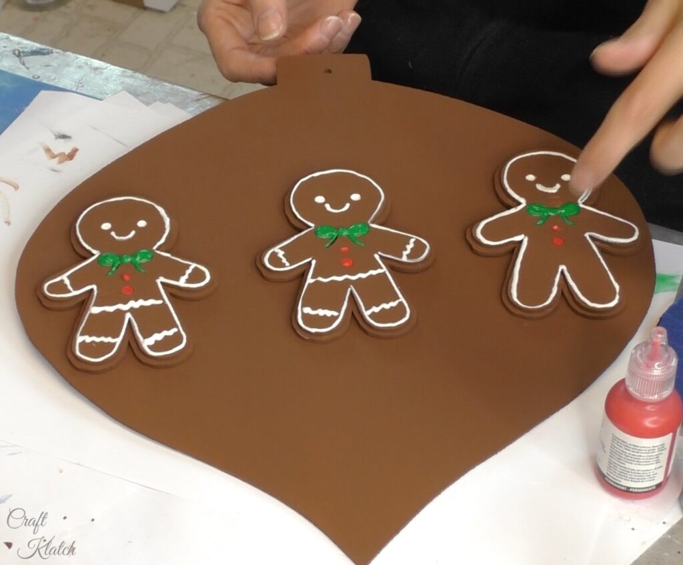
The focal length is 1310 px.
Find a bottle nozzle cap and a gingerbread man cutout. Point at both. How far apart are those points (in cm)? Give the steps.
Bottle nozzle cap: at (652, 367), depth ≈ 53.6 cm
Gingerbread man cutout: at (125, 285), depth ≈ 62.5 cm
Difference in the image plane ≈ 23.2 cm
Depth difference = 62.5 − 53.6 = 8.9 cm
Total distance = √(difference in the image plane² + depth difference²) = √(23.2² + 8.9²) = 24.8 cm
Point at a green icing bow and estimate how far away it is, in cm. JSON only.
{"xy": [343, 233], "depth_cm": 64.2}
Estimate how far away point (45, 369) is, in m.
0.62
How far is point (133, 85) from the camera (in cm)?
79.3
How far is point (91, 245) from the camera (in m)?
0.64
